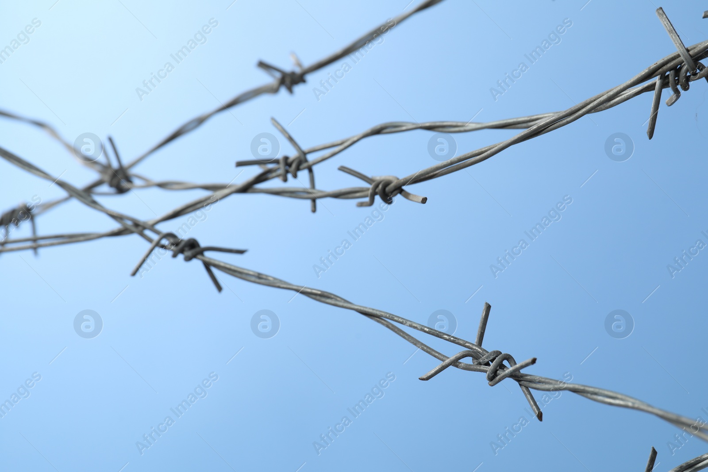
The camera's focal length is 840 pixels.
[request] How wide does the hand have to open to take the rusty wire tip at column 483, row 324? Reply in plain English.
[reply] 2 mm
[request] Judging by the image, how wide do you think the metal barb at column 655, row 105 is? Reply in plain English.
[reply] Around 2 mm, I'd say.
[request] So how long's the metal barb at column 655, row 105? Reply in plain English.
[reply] Maybe 17 mm.
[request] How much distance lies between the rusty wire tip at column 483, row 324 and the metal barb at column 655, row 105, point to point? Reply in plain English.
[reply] Around 75 mm, point to point.
